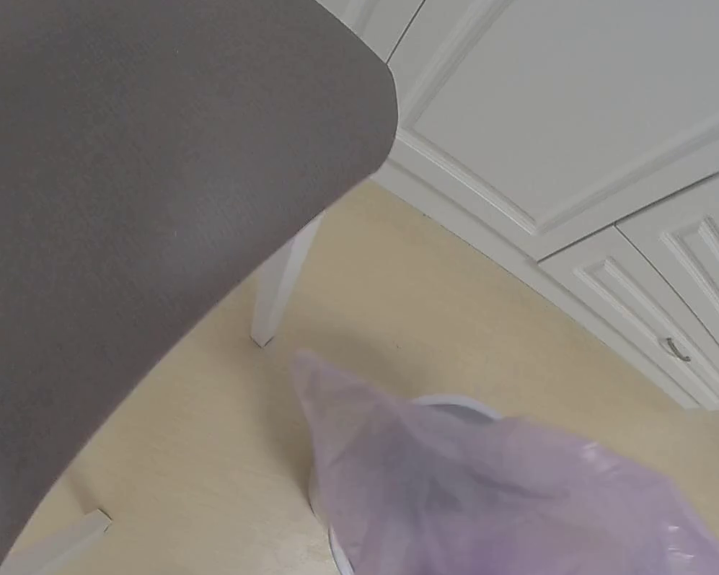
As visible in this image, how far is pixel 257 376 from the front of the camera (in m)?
0.522

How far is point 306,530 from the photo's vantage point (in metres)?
0.459

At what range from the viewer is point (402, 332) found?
2.028 feet

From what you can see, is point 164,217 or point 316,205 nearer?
point 164,217

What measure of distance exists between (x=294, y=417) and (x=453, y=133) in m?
0.462

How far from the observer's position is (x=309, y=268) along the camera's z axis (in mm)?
606

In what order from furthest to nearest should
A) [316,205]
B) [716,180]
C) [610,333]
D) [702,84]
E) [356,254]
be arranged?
[610,333], [356,254], [716,180], [702,84], [316,205]

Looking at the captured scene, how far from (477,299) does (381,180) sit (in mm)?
282

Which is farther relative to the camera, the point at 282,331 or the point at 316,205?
the point at 282,331

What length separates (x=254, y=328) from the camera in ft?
1.561

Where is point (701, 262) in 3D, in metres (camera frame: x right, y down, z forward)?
(0.532, -0.072, 0.447)

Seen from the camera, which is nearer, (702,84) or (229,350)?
(702,84)

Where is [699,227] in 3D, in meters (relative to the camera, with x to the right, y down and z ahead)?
(0.478, -0.117, 0.408)

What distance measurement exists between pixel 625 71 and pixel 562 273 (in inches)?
15.65

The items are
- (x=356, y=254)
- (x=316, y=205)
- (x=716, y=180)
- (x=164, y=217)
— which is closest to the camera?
(x=164, y=217)

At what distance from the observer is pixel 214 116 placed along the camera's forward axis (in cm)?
12.7

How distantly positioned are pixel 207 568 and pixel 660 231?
0.813 meters

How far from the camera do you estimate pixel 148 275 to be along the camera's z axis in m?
0.105

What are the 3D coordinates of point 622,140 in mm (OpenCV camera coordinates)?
(315, -205, 397)

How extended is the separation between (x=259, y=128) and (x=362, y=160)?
43 millimetres

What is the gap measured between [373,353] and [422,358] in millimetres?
86

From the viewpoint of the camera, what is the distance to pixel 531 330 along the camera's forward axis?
28.06 inches

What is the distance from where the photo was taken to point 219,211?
0.119 metres
